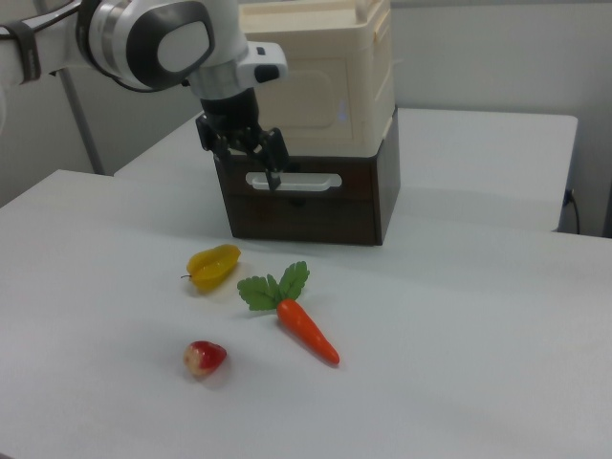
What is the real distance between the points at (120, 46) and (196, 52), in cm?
8.2
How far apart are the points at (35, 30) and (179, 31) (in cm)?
16.0
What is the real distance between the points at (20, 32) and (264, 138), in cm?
31.5
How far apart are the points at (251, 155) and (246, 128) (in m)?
0.041
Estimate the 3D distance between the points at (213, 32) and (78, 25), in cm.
15.4
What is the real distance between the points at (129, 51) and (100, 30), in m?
0.054
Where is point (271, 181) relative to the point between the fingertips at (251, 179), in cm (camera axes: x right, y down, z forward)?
3.2, 0.6, -4.2
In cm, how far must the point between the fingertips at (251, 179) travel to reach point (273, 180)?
5.6
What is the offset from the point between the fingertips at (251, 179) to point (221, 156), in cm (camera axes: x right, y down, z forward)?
-4.7, -3.5, -0.7
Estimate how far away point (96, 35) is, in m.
0.654
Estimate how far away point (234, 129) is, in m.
0.794
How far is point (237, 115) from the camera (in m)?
0.780
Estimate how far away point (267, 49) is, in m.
0.769
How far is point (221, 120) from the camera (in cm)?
78.4
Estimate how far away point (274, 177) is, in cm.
85.2
